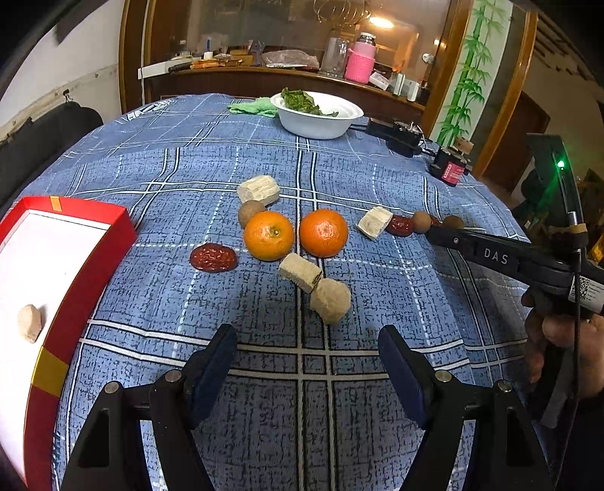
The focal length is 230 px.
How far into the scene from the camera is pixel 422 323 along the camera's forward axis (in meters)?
0.146

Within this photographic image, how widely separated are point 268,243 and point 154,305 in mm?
83

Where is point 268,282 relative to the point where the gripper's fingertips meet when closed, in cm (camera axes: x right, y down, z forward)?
(-2.2, -2.6, 1.7)

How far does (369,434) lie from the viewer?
0.315ft

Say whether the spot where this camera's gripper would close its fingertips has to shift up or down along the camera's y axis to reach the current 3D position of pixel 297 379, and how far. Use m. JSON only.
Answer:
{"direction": "down", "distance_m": 0.023}

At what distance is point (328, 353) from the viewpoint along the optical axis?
0.407 ft

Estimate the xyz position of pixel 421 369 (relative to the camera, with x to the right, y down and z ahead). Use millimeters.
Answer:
(44, 38, 73)

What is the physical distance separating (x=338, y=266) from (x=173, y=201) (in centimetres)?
15.6

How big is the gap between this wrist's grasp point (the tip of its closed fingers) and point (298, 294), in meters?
0.025

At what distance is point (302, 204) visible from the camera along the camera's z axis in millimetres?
207

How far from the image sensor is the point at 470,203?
286 millimetres

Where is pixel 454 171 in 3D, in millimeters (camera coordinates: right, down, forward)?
(254, -163, 305)

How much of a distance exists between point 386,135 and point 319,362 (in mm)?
428

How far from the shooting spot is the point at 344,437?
0.094 meters

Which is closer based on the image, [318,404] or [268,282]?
[318,404]

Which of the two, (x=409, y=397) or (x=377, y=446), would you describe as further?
(x=377, y=446)

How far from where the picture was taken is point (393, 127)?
334 mm

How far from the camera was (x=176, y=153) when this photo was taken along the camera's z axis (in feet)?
0.701

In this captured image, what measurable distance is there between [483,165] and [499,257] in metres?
0.774

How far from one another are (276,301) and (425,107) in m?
0.769

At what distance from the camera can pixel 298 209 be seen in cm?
20.1

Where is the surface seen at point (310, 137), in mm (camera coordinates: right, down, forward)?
(11, -201, 317)

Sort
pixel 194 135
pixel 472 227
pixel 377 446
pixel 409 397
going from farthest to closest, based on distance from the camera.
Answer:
1. pixel 194 135
2. pixel 472 227
3. pixel 377 446
4. pixel 409 397

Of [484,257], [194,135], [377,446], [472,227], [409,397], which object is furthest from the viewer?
[194,135]

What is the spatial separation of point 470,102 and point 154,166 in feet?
3.242

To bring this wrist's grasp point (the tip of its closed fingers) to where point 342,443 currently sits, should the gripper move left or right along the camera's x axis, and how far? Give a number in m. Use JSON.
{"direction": "right", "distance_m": 0.020}

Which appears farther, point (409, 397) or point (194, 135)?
point (194, 135)
